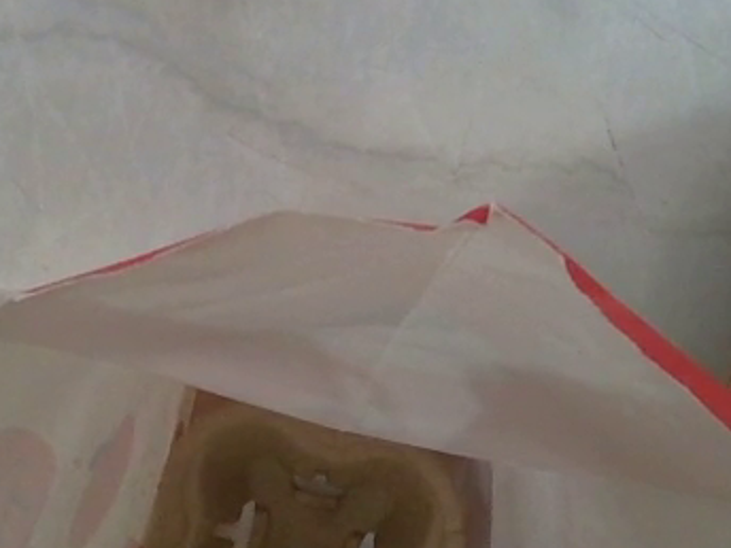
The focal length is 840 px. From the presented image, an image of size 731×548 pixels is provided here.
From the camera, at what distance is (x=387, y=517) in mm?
304

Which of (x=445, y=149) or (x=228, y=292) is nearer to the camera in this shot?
(x=228, y=292)

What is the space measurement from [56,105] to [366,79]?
132mm

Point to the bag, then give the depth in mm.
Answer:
(345, 289), 98 mm

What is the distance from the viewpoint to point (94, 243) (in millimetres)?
338

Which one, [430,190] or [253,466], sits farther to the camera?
[430,190]

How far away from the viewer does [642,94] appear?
366 mm

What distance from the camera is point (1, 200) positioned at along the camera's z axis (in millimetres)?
340

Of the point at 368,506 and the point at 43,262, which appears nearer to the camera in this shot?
the point at 368,506

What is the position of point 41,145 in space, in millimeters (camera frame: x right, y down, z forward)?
(-136, -54, 345)

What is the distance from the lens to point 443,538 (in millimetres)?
280

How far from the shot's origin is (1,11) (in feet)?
1.166

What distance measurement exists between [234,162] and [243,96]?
0.029 m

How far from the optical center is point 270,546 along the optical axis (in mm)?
316

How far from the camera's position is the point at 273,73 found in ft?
1.173

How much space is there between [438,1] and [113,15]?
0.141 m

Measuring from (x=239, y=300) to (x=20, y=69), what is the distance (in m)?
0.297

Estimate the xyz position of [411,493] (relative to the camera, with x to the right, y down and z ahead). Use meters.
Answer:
(0.016, 0.077, 0.291)
